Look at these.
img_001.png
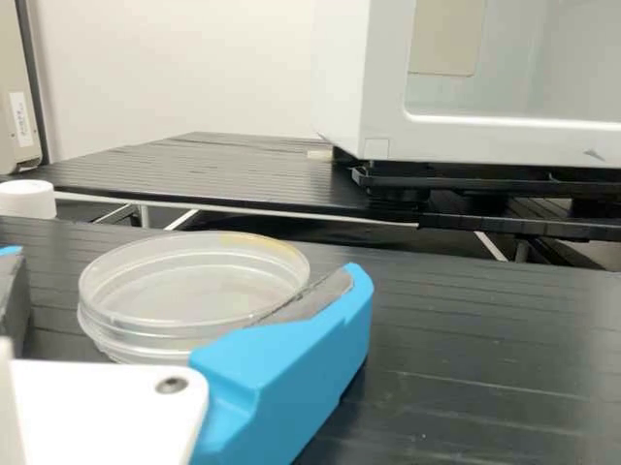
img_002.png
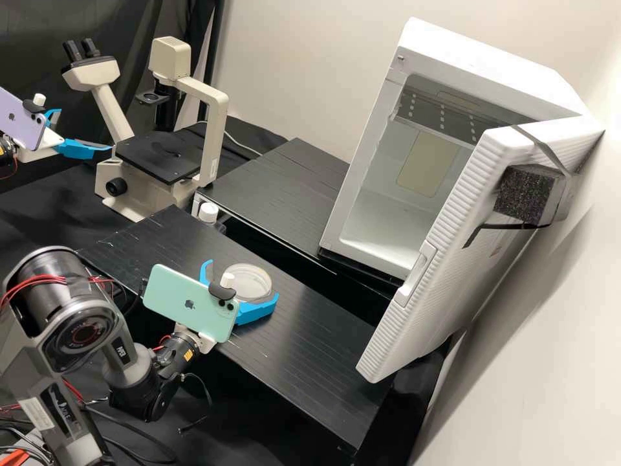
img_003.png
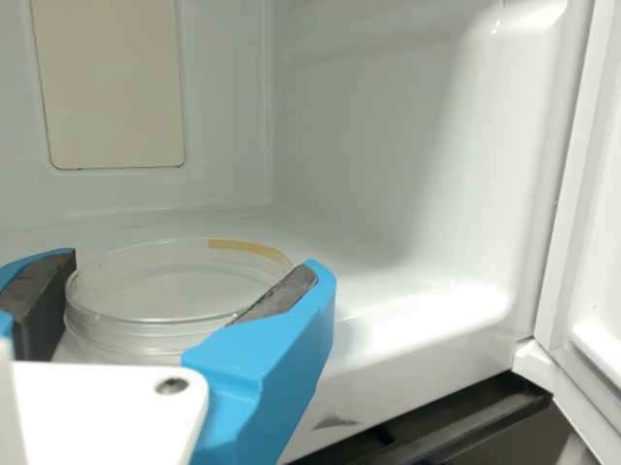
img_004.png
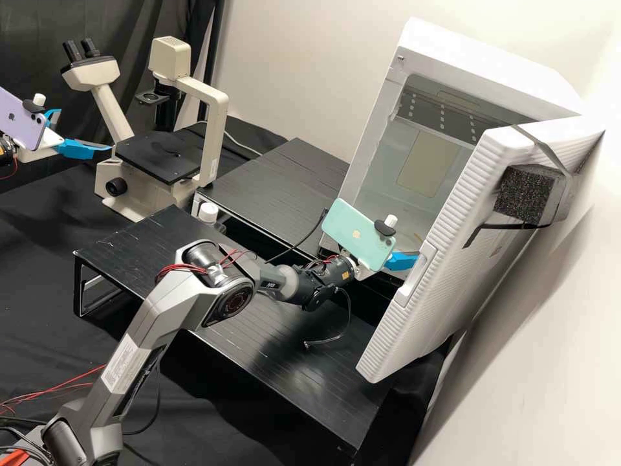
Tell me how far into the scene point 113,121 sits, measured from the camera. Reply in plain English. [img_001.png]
Along the camera's viewing axis, point 113,121 is 94.2 cm out.

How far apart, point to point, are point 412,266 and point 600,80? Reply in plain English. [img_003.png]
The segment joining point 412,266 and point 600,80 has a length of 12.2 cm.

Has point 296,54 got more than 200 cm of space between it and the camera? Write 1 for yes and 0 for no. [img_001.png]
0

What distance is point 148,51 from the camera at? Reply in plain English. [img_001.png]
The estimated depth of point 148,51 from the camera is 88.7 cm.

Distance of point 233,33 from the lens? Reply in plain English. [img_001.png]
The estimated depth of point 233,33 from the camera is 85.8 cm.

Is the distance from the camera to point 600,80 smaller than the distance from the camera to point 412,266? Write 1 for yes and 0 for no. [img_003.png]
1

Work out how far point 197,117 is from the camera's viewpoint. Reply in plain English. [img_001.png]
From the lens, point 197,117 is about 91.8 cm away.

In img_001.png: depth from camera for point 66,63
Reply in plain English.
The scene depth at point 66,63 is 91.3 cm.

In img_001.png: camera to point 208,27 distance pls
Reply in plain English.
From the lens, point 208,27 is about 86.0 cm away.

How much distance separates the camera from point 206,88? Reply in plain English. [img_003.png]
Looking through the camera, point 206,88 is about 32.9 cm away.

